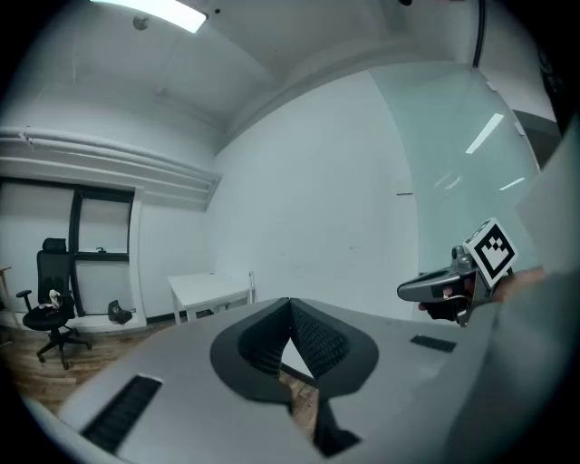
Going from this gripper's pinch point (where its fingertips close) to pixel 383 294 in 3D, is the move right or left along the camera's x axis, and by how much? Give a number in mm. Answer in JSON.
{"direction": "right", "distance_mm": 491}

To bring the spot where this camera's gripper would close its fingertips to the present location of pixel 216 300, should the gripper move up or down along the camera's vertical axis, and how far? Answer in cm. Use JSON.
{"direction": "down", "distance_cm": 45.0}

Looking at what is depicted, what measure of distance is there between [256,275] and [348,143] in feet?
4.085

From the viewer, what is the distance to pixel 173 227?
63.00 inches

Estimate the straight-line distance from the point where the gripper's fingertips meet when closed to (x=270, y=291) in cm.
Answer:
105.8

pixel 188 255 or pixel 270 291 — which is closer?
pixel 270 291

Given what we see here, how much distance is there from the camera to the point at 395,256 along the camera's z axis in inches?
23.31

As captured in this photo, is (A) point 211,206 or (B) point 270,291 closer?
(B) point 270,291

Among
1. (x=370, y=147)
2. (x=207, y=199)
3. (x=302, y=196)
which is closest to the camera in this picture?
(x=370, y=147)

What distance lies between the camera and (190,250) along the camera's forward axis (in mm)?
1791

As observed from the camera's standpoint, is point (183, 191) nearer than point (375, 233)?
No

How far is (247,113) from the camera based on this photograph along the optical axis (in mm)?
1807

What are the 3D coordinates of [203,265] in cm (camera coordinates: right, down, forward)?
(-135.9, 54.5, 193.6)

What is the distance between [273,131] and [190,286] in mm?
1659

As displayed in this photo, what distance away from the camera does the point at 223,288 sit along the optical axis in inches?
41.77

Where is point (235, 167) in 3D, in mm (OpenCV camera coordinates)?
(-673, -805, 1550)

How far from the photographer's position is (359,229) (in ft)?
2.340

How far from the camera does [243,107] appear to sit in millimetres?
1846

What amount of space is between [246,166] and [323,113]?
3.120ft

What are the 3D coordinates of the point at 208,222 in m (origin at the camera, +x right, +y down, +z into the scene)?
(-1.205, -0.139, 1.884)

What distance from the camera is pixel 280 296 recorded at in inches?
39.39

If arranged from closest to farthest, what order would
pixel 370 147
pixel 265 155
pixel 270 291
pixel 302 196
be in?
pixel 370 147
pixel 302 196
pixel 270 291
pixel 265 155

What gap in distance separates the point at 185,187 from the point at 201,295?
5.579 ft

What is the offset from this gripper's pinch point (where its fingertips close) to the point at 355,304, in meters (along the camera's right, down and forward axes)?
(0.371, 0.361, 0.576)

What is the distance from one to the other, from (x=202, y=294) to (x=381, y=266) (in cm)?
121.1

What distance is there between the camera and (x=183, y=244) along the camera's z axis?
5.610 ft

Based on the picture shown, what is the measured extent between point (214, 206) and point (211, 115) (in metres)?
1.760
